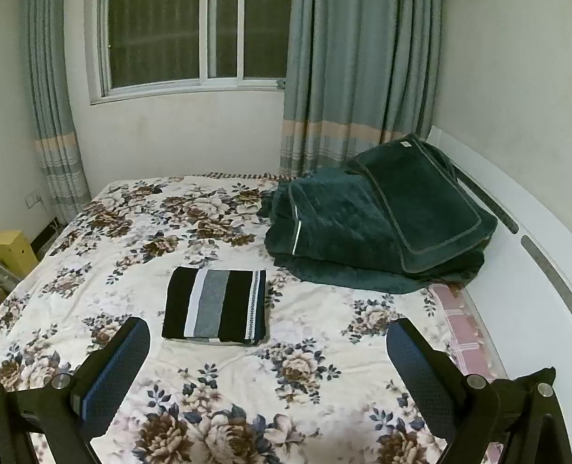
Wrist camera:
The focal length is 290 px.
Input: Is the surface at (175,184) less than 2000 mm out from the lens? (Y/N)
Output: Y
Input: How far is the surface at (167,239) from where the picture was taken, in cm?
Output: 110.9
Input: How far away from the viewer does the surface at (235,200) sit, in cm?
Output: 137.7
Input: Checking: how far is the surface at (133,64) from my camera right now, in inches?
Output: 60.8
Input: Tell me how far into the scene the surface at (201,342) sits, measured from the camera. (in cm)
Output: 74.9
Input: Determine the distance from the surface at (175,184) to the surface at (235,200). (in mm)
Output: 398
